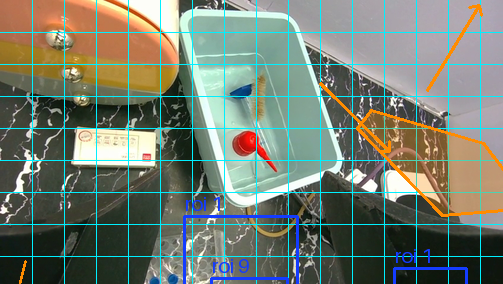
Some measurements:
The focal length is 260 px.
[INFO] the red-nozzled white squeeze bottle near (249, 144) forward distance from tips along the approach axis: 14.4 centimeters.
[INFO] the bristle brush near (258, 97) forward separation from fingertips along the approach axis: 29.5 centimeters.
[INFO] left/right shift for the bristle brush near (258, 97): Right by 2.4 centimeters.
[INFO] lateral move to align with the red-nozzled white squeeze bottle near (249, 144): Right by 0.6 centimeters.
